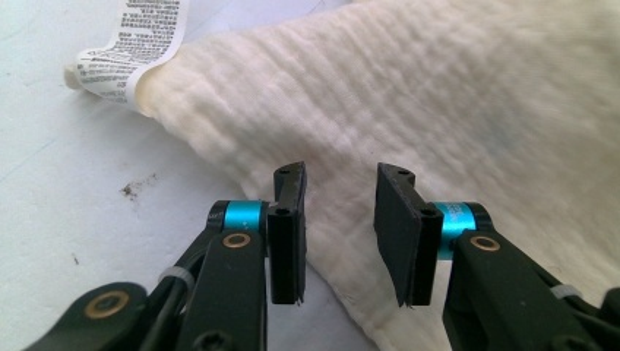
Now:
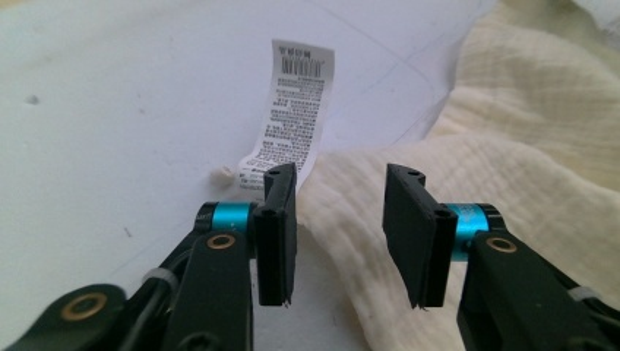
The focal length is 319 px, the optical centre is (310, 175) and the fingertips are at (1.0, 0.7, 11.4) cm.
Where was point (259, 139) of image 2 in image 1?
[115, 31]
